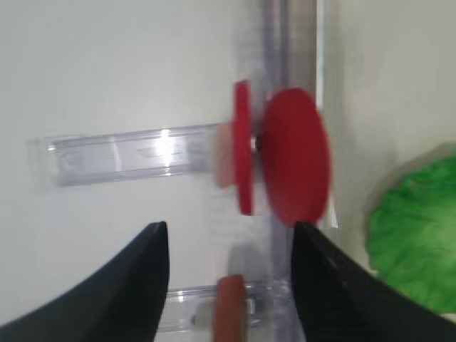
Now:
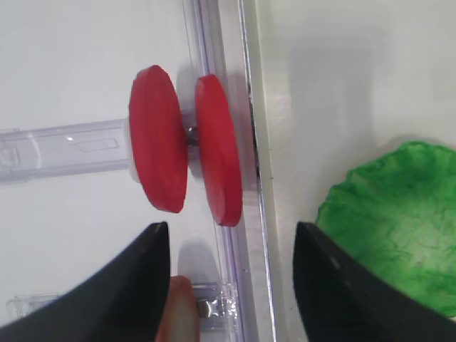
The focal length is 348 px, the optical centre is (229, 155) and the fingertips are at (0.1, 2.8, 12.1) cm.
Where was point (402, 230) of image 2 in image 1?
[445, 229]
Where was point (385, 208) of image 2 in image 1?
[433, 210]
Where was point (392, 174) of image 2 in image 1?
[441, 178]
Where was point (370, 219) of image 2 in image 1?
[418, 219]
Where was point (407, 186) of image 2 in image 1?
[452, 190]
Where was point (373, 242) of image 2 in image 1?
[418, 240]
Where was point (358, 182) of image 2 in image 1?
[412, 187]
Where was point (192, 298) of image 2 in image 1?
[242, 295]
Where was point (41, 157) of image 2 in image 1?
[121, 161]
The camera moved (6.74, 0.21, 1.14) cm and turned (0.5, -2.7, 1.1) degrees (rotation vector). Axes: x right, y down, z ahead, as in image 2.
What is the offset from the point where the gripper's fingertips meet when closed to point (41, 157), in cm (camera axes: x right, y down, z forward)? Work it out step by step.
In image 1: (121, 161)
Lens distortion: small
Without the rotation = (121, 161) rotated by (-0.5, 2.7, -1.1) degrees = (139, 166)
Shift in x = 139 − 41 = 98 px
Pixels from centre = 139 − 229 = -90 px
Depth = (focal length × move right − pixels from centre × move ahead) / shift = (348 × 6.74 − (-90) × 1.14) / 98 = (2345.52 − (-102.6)) / 98 = 2448.12 / 98 = 25.0 cm
Right of the camera ≈ -13.3 cm
Down from the camera ≈ 0.2 cm
Offset = (right, down, depth) − fingertips = (-13.3, 0.2, 25.0) − (0.1, 2.8, 12.1) = (-13.4, -2.6, 12.9) cm
If I closed now, would that point be between the fingertips? no
